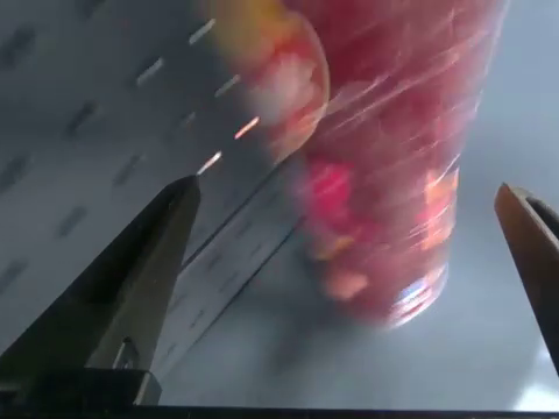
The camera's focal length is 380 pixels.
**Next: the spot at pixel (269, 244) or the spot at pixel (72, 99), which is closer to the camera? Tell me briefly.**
Closer: the spot at pixel (72, 99)

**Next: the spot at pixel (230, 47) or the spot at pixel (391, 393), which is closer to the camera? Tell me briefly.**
Closer: the spot at pixel (230, 47)

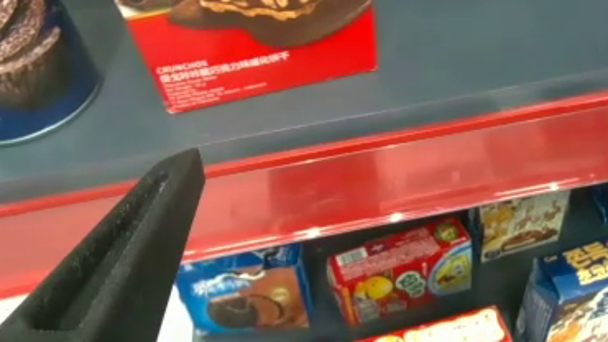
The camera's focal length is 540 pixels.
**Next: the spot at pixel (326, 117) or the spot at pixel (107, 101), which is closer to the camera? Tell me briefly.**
Closer: the spot at pixel (326, 117)

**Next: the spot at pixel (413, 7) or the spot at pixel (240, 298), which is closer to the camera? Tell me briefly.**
Closer: the spot at pixel (413, 7)

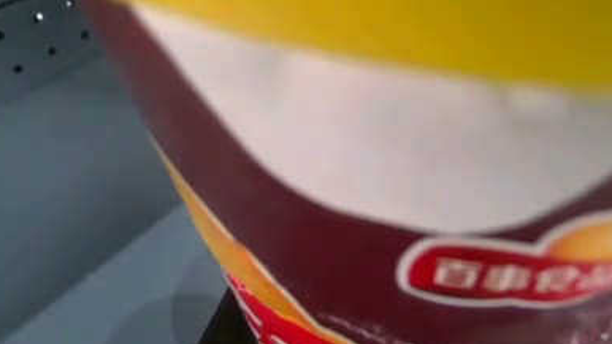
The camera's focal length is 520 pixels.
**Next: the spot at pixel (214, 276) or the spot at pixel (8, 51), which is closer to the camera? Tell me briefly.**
Closer: the spot at pixel (214, 276)

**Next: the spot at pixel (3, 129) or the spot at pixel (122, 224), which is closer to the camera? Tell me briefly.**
Closer: the spot at pixel (122, 224)

